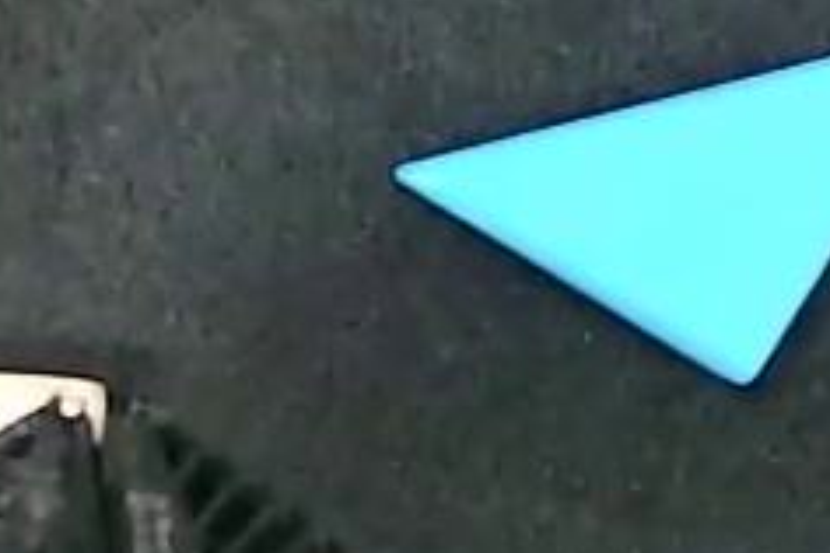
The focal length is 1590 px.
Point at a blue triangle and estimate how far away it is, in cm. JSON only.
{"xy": [695, 211], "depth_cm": 13.6}
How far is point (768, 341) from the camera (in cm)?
13.6
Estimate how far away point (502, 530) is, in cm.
14.4
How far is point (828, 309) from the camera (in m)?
0.14
